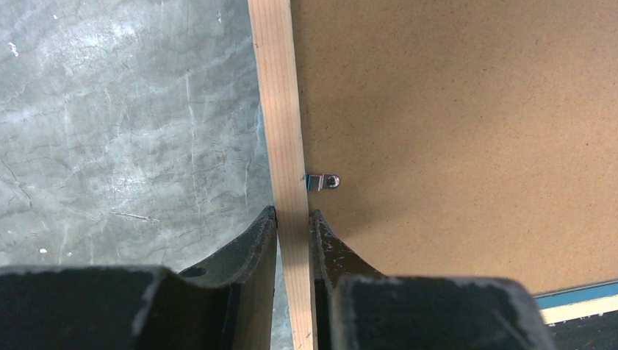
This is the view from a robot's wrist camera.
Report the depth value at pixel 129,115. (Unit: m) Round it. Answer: About 0.13 meters
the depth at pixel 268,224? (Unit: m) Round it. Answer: About 0.12 meters
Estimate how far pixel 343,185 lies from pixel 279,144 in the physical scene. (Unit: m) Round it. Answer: About 0.04 meters
